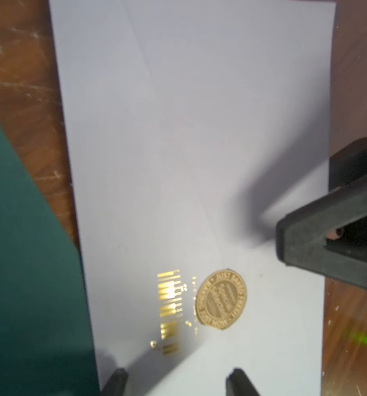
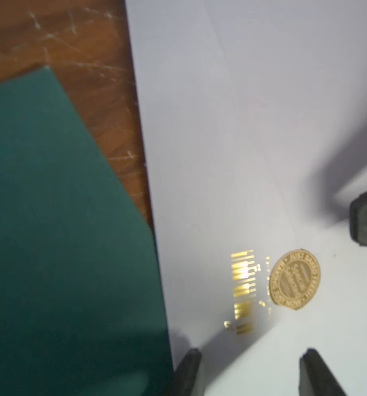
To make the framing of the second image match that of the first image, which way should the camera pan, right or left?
right

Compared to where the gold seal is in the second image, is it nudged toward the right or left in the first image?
left

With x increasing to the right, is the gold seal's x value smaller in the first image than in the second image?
yes

